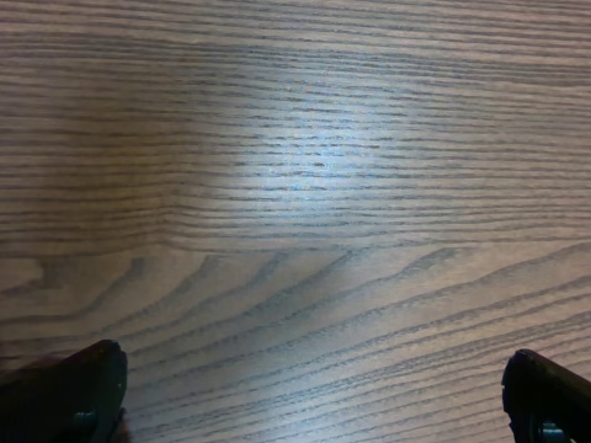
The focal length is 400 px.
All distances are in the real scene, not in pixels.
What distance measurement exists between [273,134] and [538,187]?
0.138 meters

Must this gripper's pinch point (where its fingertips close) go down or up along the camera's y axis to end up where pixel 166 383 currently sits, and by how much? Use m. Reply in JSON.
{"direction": "down", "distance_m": 0.039}

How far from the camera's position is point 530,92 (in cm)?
19.2

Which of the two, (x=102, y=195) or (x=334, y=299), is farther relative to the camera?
(x=334, y=299)

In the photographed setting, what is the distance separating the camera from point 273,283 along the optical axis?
0.608ft

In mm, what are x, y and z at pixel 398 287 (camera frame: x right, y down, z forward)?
(51, 32, 195)

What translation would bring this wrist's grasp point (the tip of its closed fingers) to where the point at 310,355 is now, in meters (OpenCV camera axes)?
(0.003, 0.030, 0.097)

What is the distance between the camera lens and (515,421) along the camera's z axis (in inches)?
3.47

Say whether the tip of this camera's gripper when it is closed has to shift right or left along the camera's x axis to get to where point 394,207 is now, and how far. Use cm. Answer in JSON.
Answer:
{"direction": "right", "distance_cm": 4.3}

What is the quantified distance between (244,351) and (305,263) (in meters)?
0.050

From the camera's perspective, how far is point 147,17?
0.538 ft

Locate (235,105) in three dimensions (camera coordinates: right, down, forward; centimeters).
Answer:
(-2.5, -5.0, 17.3)

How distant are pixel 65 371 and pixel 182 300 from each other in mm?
104

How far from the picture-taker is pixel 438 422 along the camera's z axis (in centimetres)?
20.8

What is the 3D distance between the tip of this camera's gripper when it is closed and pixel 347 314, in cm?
10.0

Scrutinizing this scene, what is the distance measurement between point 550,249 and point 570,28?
0.112m

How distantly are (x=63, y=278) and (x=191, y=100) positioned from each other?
0.092 m

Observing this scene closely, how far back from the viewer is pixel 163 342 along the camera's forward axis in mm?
181

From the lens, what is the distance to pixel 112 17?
0.533ft

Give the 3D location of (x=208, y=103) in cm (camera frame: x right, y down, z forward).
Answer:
(-3.6, -5.0, 17.2)

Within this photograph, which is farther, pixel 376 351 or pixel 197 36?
pixel 376 351

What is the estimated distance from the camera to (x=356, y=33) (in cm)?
17.6

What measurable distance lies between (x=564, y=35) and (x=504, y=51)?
0.035 meters

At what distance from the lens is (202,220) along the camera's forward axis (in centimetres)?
17.7
